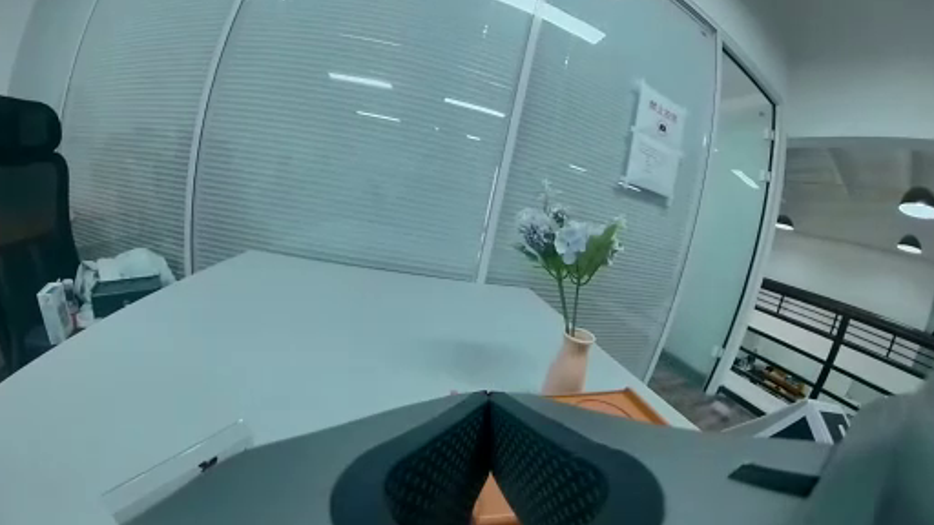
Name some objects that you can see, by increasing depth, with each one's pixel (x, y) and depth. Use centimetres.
1. pink vase: [566, 374]; 36.8 cm
2. white paper sign: [653, 161]; 113.4 cm

